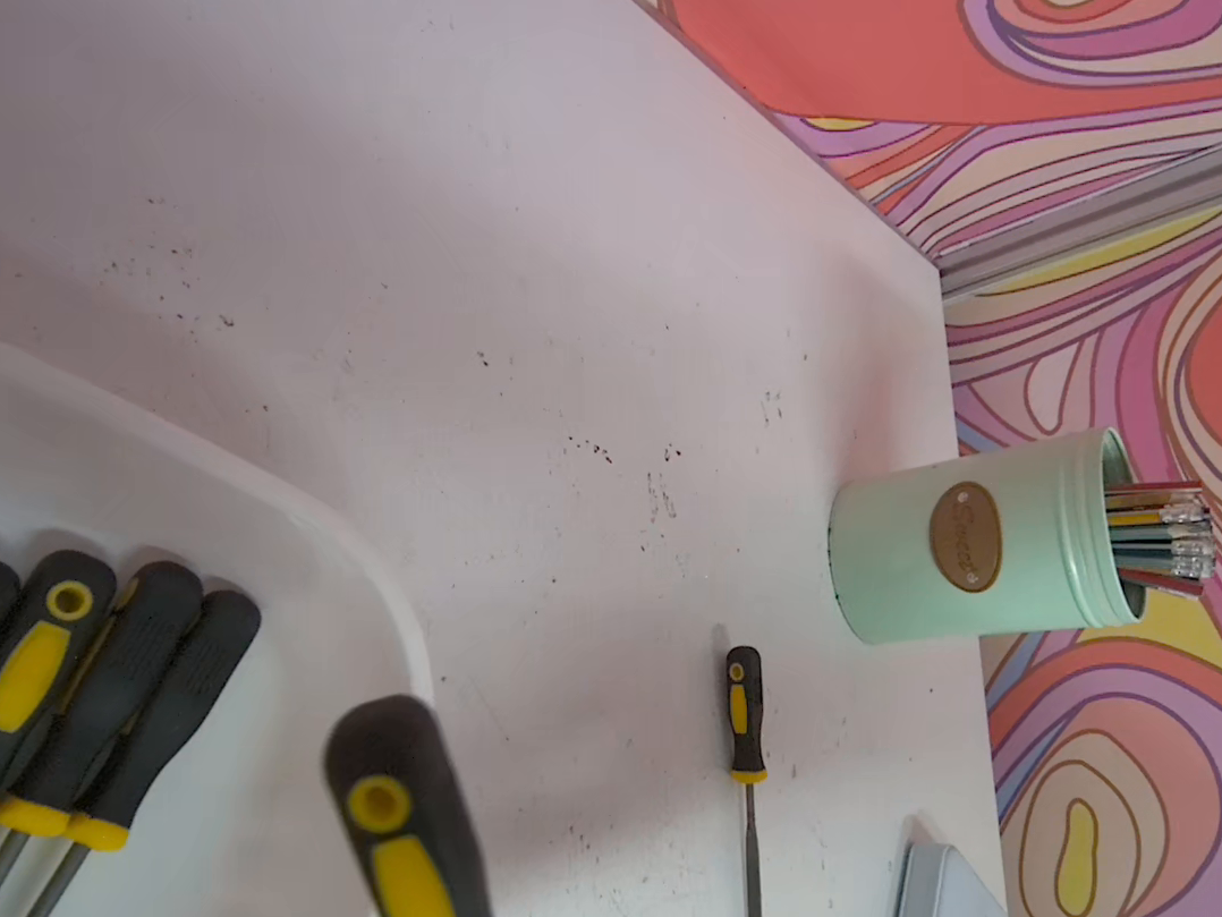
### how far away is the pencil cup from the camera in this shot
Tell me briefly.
425 mm or so.

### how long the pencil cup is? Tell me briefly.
I make the pencil cup about 153 mm.

